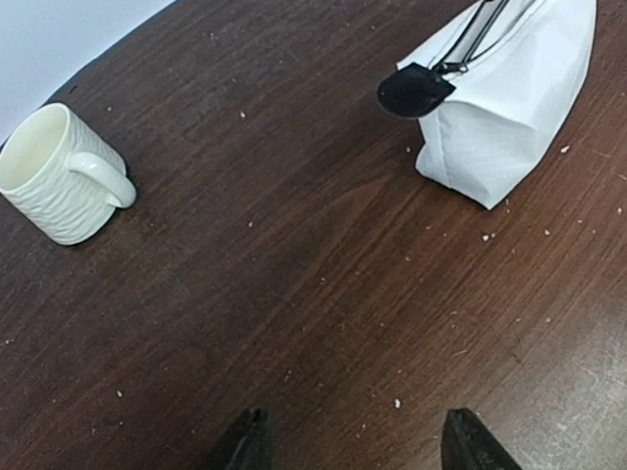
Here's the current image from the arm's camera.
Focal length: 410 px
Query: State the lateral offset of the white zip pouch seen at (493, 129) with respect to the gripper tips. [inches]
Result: Just about 3.1 inches right.
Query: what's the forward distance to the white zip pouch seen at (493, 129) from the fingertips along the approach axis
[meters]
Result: I'd say 0.164 meters.
